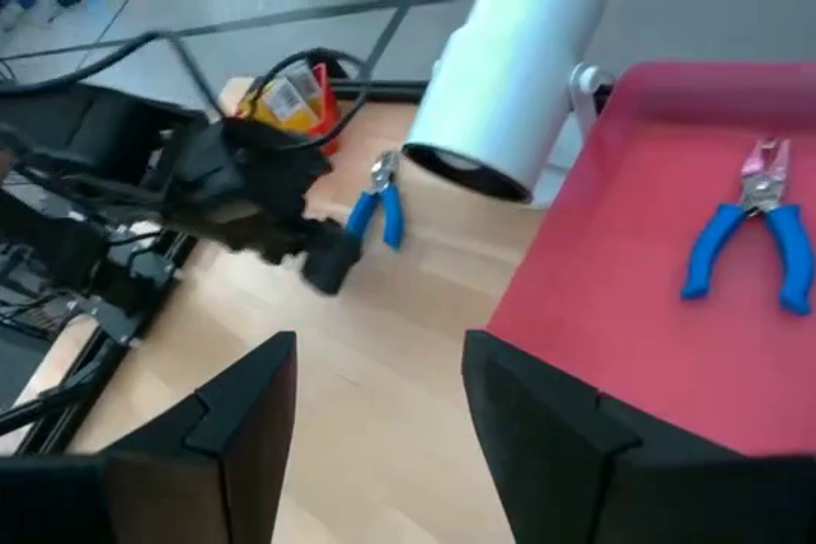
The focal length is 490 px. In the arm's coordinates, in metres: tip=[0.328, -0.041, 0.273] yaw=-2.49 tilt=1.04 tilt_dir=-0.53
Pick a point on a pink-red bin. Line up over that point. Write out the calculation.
Pink-red bin: pixel (644, 272)
Going straight down, the gripper lands at: (602, 498)
Gap right in the picture: about 0.066 m
Gap up in the picture: about 0.148 m
Picture right, in the arm's axes = (cos(yaw), sin(yaw)) = (cos(-2.49), sin(-2.49)) = (-0.795, -0.606)
Picture up, in the arm's axes = (-sin(yaw), cos(yaw)) = (0.606, -0.795)
Move = gap right * picture right + gap up * picture up = 0.066 * (-0.795, -0.606) + 0.148 * (0.606, -0.795) = (0.037, -0.158) m
New position = tip + move = (0.328, -0.041) + (0.037, -0.158) = (0.365, -0.199) m
Length of the move = sqrt(0.037^2 + (-0.158)^2) = 0.162 m
Already lined up (within 0.02 m)? 0.162 >= 0.02, so no
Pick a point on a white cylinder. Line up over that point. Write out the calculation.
White cylinder: pixel (500, 83)
Going straight down, the gripper lands at: (602, 498)
Gap right in the picture: about 0.022 m, after correcting for the viewing angle (in raw pixels, the point is left of the landing spot)
Gap up in the picture: about 0.236 m
Picture right, in the arm's axes = (cos(yaw), sin(yaw)) = (cos(-2.49), sin(-2.49)) = (-0.795, -0.606)
Picture up, in the arm's axes = (-sin(yaw), cos(yaw)) = (0.606, -0.795)
Move = gap right * picture right + gap up * picture up = 0.022 * (-0.795, -0.606) + 0.236 * (0.606, -0.795) = (0.126, -0.201) m
New position = tip + move = (0.328, -0.041) + (0.126, -0.201) = (0.454, -0.242) m
Length of the move = sqrt(0.126^2 + (-0.201)^2) = 0.237 m
Already lined up (within 0.02 m)? 0.237 >= 0.02, so no
